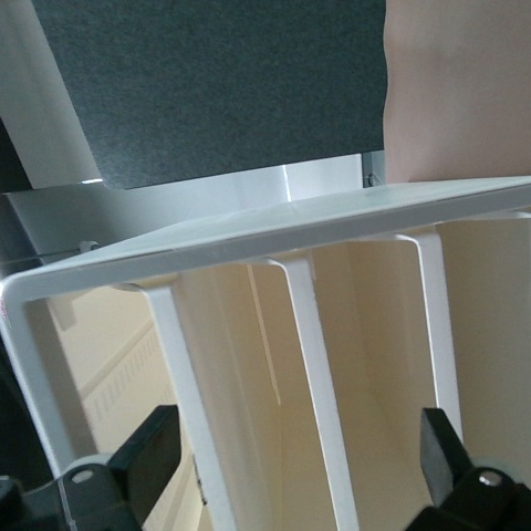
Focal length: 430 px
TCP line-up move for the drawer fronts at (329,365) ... Right: 1.2 centimetres / up: 0.8 centimetres.
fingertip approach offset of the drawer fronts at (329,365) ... 5.7 centimetres.
